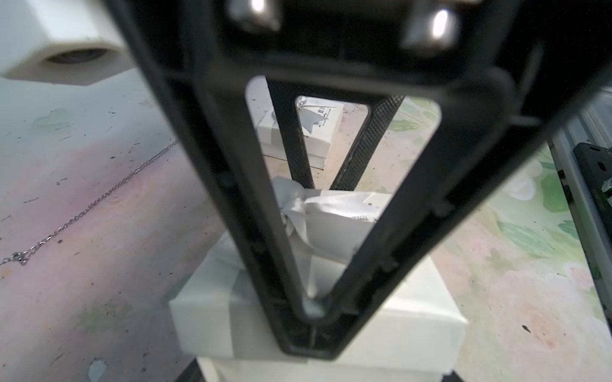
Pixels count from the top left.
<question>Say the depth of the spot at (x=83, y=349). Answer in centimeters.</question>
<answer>Around 15.9 centimeters.</answer>
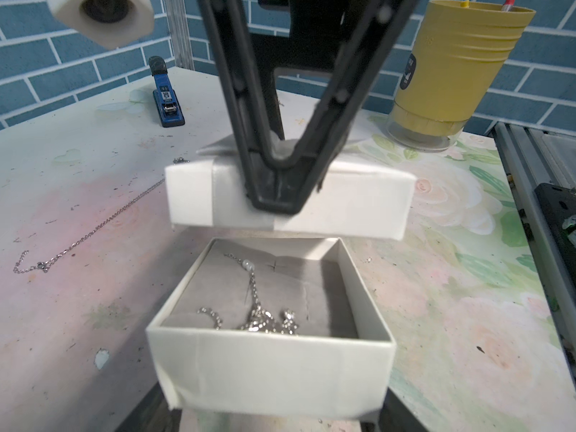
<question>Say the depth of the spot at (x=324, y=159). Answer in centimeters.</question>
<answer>Around 6.7 centimeters.</answer>
